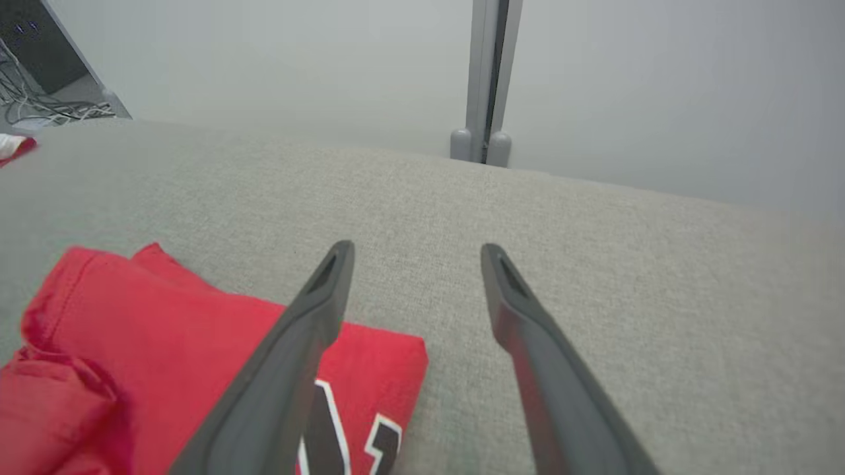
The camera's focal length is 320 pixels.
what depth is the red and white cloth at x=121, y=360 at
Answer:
Somewhere near 14.4 cm.
